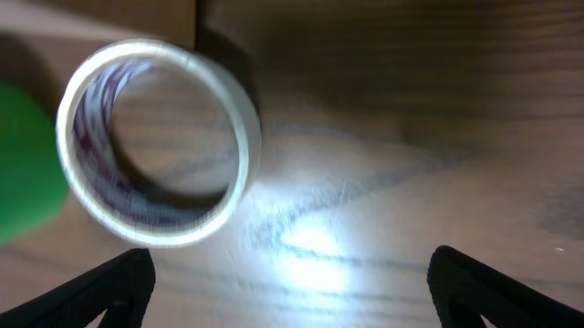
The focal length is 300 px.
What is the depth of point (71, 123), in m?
0.135
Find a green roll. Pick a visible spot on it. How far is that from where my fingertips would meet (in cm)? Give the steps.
Where the fingertips would meet: pixel (288, 271), depth ≈ 9.5 cm
Green roll: pixel (33, 182), depth ≈ 14.5 cm
Ahead = object depth - fingertip depth = 14.5 - 9.5 = 5.0 cm
Right of the fingertips ≈ -12.6 cm
Down from the fingertips ≈ -2.5 cm
Straight-line distance = sqrt(ahead^2 + right^2 + down^2) = sqrt(5.0^2 + (-12.6)^2 + (-2.5)^2) = 13.8 cm
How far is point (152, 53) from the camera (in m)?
0.121
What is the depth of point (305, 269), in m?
0.159
